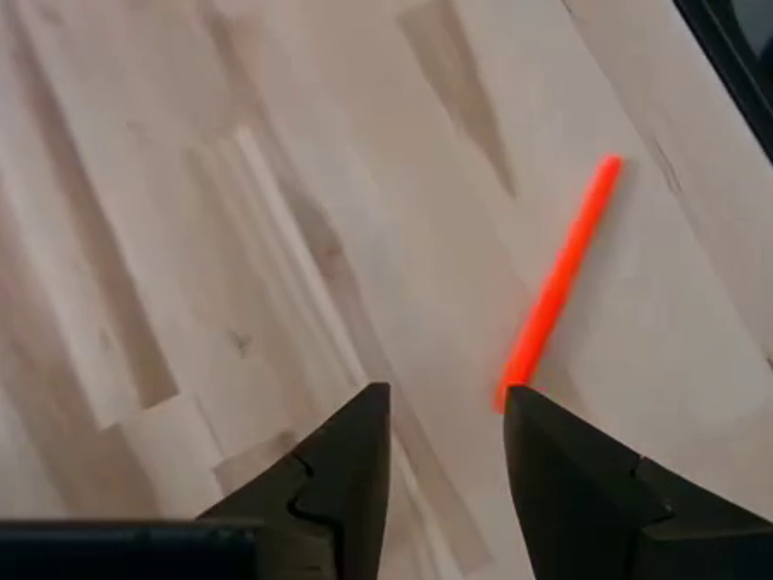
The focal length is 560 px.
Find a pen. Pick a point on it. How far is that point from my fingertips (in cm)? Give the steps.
Where the fingertips would meet: pixel (457, 412), depth: about 11.0 cm
Pen: pixel (558, 283), depth: about 26.4 cm
Ahead = object depth - fingertip depth = 26.4 - 11.0 = 15.4 cm
Right of the fingertips: about 6.2 cm
Down from the fingertips: about -3.4 cm
Straight-line distance = sqrt(ahead^2 + right^2 + down^2) = sqrt(15.4^2 + 6.2^2 + (-3.4)^2) = 16.9 cm
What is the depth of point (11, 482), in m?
0.276
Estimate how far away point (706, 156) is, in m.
0.280
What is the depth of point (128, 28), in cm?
30.2
